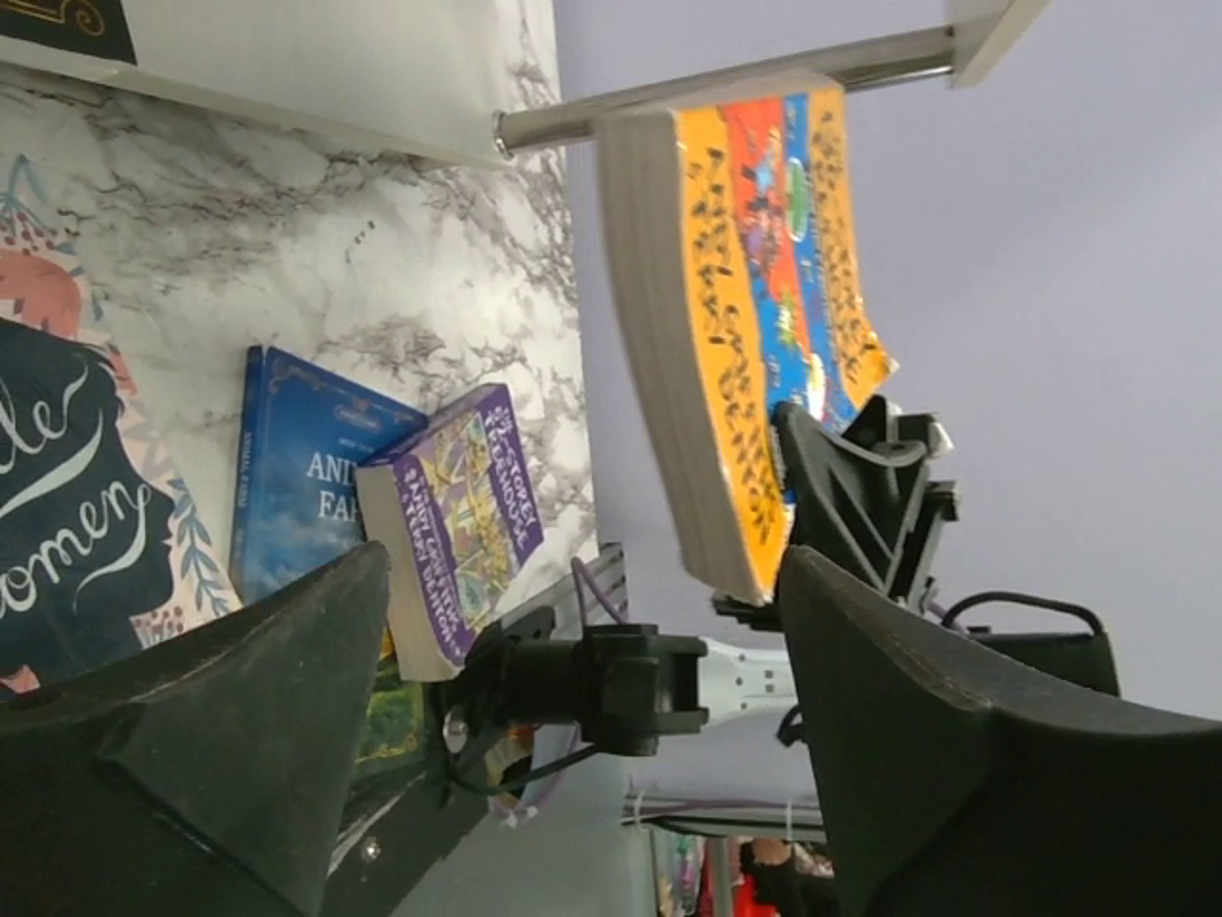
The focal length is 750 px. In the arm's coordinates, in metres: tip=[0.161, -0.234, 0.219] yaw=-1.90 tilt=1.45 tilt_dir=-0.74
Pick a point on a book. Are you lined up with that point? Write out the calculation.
Book: pixel (447, 497)
Going straight down, the gripper lands at: (2, 588)
Error right in the picture: about 0.250 m
Error up in the picture: about 0.080 m
Picture right, in the arm's axes = (cos(yaw), sin(yaw)) = (cos(-1.90), sin(-1.90)) = (-0.323, -0.946)
Picture up, in the arm's axes = (-sin(yaw), cos(yaw)) = (0.946, -0.323)
Move = error right * picture right + error up * picture up = 0.250 * (-0.323, -0.946) + 0.080 * (0.946, -0.323) = (-0.005, -0.262) m
New position = tip + move = (0.161, -0.234) + (-0.005, -0.262) = (0.156, -0.496) m
Distance to move = sqrt((-0.005)^2 + (-0.262)^2) = 0.262 m
Lined up (within 0.02 m)? 0.262 >= 0.02, so no
